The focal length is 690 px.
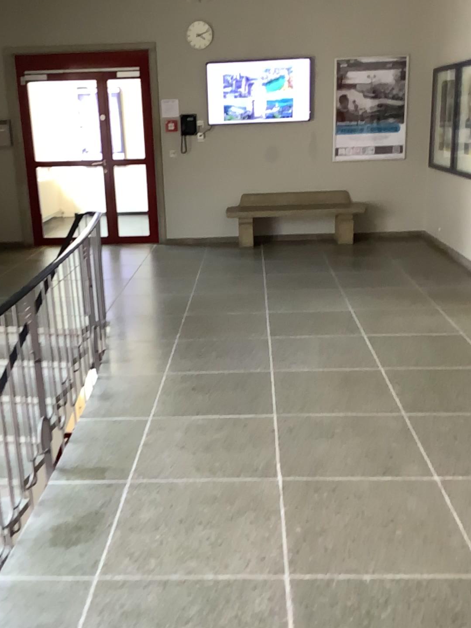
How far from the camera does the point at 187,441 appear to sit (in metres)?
3.53

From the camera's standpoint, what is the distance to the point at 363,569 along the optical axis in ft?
8.26

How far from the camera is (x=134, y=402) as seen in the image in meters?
4.01

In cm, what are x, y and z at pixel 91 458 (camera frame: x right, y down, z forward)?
(-70, 70, 338)

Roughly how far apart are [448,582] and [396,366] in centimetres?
211

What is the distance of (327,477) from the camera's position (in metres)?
3.14

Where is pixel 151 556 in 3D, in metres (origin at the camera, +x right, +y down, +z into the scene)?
(-0.32, 0.91, 2.63)

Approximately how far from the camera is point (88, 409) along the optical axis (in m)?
3.94

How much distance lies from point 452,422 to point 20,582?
7.45 feet

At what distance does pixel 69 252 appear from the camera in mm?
4011

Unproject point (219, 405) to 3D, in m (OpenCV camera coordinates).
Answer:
(-0.09, 0.52, 3.95)

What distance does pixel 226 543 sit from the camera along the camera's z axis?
106 inches

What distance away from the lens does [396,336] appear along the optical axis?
196 inches

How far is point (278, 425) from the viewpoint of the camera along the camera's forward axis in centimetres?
368

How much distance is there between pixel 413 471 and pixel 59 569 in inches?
62.7

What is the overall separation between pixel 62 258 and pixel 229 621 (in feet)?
7.46
